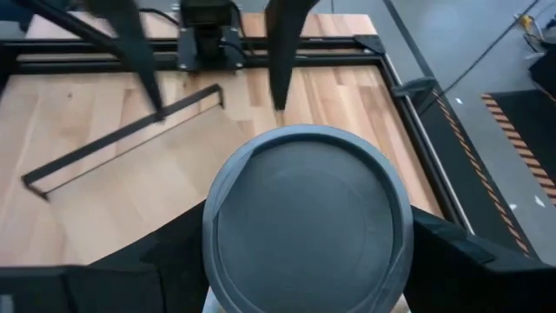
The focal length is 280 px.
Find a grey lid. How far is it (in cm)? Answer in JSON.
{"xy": [307, 221], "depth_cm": 9.6}
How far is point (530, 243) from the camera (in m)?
1.448
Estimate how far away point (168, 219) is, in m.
0.272
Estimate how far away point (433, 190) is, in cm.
49.2
